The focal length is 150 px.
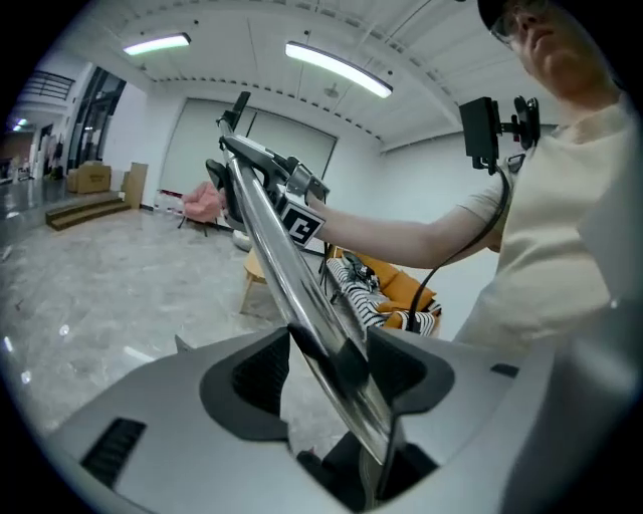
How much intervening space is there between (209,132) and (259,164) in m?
3.689

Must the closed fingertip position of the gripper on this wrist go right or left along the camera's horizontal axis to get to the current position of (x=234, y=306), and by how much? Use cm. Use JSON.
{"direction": "left", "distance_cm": 83.1}

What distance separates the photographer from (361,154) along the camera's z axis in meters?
2.913

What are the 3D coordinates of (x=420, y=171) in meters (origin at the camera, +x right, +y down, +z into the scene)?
(1.542, -1.354, 2.003)

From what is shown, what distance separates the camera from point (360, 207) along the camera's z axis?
3.305 meters

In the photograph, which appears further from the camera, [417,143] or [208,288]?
[417,143]

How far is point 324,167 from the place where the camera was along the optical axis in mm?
2959

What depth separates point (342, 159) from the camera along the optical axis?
289.1cm

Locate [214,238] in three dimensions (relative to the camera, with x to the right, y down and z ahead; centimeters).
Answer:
(-190.3, -30.3, 231.5)

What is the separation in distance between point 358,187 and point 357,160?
0.600 meters

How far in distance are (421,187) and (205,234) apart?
364.5cm

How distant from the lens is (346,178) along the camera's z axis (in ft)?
9.993

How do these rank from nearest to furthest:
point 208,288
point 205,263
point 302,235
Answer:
1. point 302,235
2. point 208,288
3. point 205,263

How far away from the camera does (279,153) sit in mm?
2654

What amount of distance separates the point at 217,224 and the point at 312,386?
3.134 m

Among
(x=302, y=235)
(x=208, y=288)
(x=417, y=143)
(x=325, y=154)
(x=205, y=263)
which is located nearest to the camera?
(x=302, y=235)

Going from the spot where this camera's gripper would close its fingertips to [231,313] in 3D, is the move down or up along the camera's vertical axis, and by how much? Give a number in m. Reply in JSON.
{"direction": "down", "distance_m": 0.454}

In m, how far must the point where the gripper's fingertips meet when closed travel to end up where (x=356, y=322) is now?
1.702

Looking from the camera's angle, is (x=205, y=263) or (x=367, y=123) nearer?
(x=205, y=263)

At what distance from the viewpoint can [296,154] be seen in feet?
8.998

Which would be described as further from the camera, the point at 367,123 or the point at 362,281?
the point at 367,123

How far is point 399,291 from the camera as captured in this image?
1.579 m

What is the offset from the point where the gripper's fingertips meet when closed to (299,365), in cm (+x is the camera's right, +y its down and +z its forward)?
(-18.0, 74.5, 84.2)

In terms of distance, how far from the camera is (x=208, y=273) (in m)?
1.486

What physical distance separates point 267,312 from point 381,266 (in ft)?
4.914

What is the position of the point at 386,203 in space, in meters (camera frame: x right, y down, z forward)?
(1.164, -0.980, 2.634)

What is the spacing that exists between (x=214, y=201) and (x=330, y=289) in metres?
2.537
